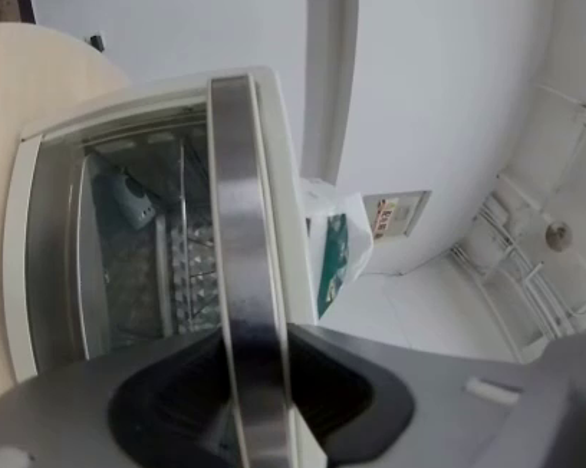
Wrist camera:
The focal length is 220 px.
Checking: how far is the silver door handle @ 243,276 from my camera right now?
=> The silver door handle @ 243,276 lies at roughly 8.7cm from the camera.
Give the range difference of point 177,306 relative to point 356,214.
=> The extra depth of point 177,306 over point 356,214 is 6.7cm.
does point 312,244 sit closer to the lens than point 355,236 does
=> yes
